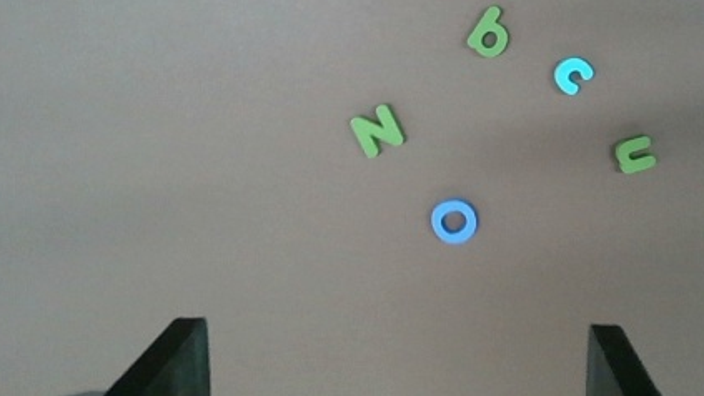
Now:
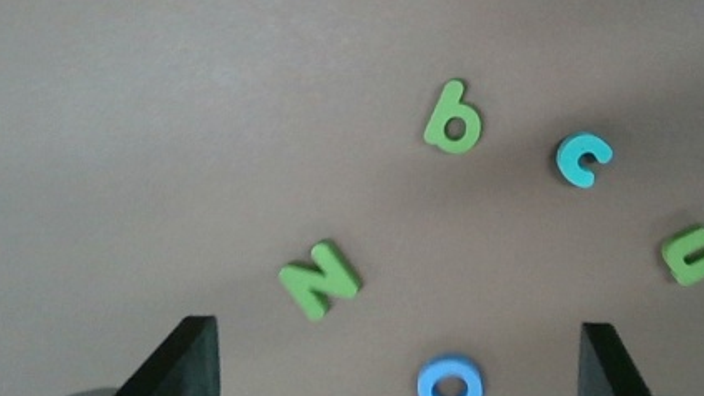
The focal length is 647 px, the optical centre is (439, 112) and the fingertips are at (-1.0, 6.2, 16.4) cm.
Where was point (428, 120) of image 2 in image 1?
[472, 31]
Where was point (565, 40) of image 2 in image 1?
out of view
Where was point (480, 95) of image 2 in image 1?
[510, 19]
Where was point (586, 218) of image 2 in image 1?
[567, 115]
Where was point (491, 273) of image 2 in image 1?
[496, 144]
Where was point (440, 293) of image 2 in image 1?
[458, 152]
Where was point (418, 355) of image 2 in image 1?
[436, 194]
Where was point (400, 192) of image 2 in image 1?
[443, 77]
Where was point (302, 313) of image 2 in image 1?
[362, 151]
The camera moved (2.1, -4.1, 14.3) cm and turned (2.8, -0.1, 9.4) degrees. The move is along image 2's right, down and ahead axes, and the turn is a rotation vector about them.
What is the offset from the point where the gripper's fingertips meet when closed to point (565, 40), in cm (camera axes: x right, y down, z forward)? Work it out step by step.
In image 1: out of view, so can't triangulate
Depth ≈ 30.8 cm
Right of the camera = (x − centre x) × depth / focal length = (565 − 439) × 30.8 / 647 = 6.0 cm
Down from the camera = (y − centre y) × depth / focal length = (40 − 112) × 30.8 / 647 = -3.4 cm
From the fingertips = (right, down, depth) − fingertips = (6.0, -3.4, 30.8) − (-1.0, 6.2, 16.4) = (7.0, -9.6, 14.4) cm
Between the fingers? no
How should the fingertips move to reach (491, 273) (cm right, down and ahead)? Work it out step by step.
In image 1: (496, 144)
Lens distortion: small
Without the rotation = (496, 144) rotated by (-2.8, 0.1, -9.4) degrees = (504, 166)
Disparity in y = 166 − 273 = -107 px
Pixels from centre = 166 − 112 = 54 px
Depth = (focal length × move down − pixels from centre × move ahead) / disparity = (647 × (-4.1) − 54 × 14.3) / (-107) = (-2652.7 − 772.2) / (-107) = -3424.9 / (-107) = 32.0 cm
Right of the camera = (x − centre x) × depth / focal length = (491 − 439) × 32.0 / 647 = 2.6 cm
Down from the camera = (y − centre y) × depth / focal length = (273 − 112) × 32.0 / 647 = 8.0 cm
From the fingertips = (right, down, depth) − fingertips = (2.6, 8.0, 32.0) − (-1.0, 6.2, 16.4) = (3.6, 1.8, 15.6) cm
Between the fingers? no
